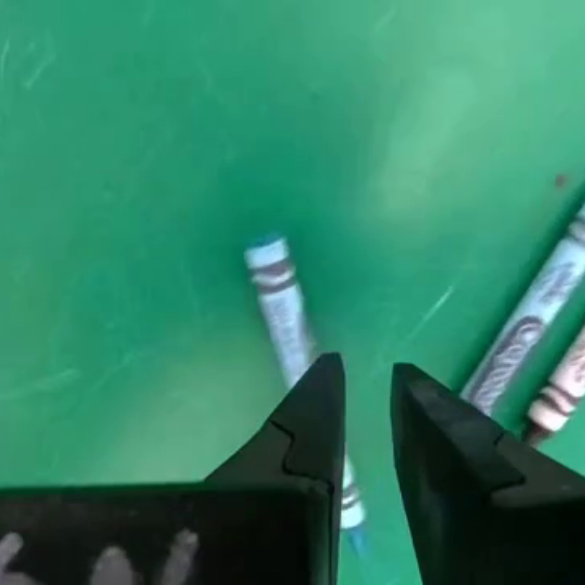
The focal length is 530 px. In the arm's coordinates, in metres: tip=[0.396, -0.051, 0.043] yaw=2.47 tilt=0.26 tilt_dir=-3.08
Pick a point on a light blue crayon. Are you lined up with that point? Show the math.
Light blue crayon: at (283, 309)
Where the gripper would land: (360, 360)
Error right in the image ≈ -0.018 m
Error up in the image ≈ 0.014 m
Image right, in the arm's axes = (cos(yaw), sin(yaw)) = (cos(2.47), sin(2.47)) = (-0.783, 0.622)
Image up, in the arm's axes = (-sin(yaw), cos(yaw)) = (-0.622, -0.783)
Move = error right × image right + error up × image up = -0.018 × (-0.783, 0.622) + 0.014 × (-0.622, -0.783) = (0.005, -0.022) m
New position = tip + move = (0.396, -0.051) + (0.005, -0.022) = (0.401, -0.073) m
Length of the move = √(0.005² + (-0.022)²) = 0.023 m
Lined up (within 0.02 m)? 0.023 ≥ 0.02, so no
